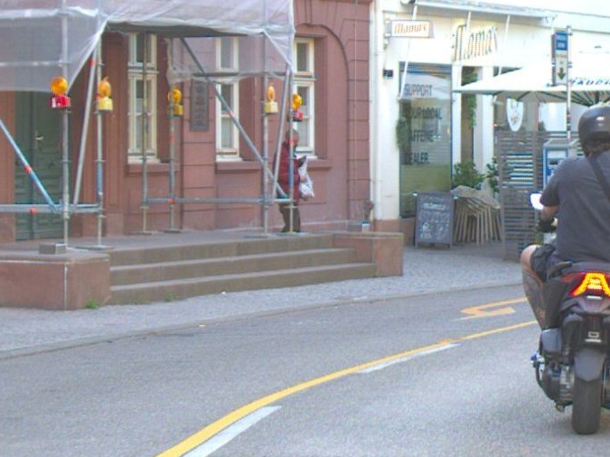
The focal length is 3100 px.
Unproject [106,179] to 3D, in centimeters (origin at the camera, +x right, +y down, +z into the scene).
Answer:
(-230, -57, 3585)

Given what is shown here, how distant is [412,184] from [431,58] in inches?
80.0

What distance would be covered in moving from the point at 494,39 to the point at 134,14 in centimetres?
1577

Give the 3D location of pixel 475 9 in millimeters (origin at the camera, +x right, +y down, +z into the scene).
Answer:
(2546, -3257, 46194)

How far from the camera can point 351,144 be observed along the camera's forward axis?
141 feet

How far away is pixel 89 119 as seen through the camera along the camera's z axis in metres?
35.8

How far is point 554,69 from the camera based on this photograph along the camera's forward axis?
50256 mm

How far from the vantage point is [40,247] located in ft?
111

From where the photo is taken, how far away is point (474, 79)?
155 ft

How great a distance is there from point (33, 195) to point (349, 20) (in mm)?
9584

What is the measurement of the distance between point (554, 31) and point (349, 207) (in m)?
8.73

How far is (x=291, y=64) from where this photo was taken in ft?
134

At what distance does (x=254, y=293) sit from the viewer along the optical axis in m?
33.4

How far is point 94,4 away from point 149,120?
196 inches

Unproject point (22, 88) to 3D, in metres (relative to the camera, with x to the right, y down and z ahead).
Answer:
(-3.08, -1.52, 33.81)

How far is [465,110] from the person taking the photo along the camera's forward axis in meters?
47.4

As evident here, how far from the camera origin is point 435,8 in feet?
149

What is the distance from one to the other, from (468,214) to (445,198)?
0.78m
